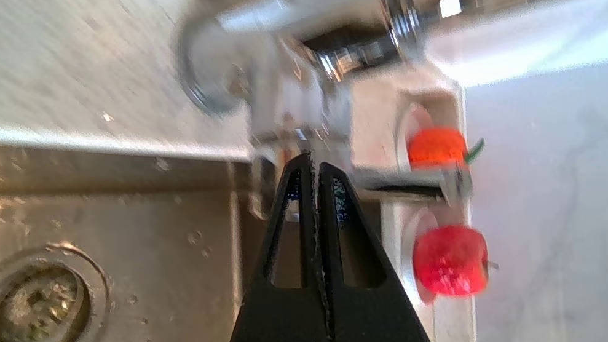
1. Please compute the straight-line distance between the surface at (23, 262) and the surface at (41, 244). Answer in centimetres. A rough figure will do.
roughly 2 cm
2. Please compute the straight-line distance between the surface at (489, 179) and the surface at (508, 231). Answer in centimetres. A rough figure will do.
roughly 6 cm
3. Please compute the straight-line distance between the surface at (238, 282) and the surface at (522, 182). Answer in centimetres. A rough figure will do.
roughly 36 cm
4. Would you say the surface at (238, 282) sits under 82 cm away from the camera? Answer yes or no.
yes
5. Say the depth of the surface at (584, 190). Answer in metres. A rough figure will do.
roughly 0.45 m
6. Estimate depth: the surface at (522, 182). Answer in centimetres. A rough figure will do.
roughly 48 cm
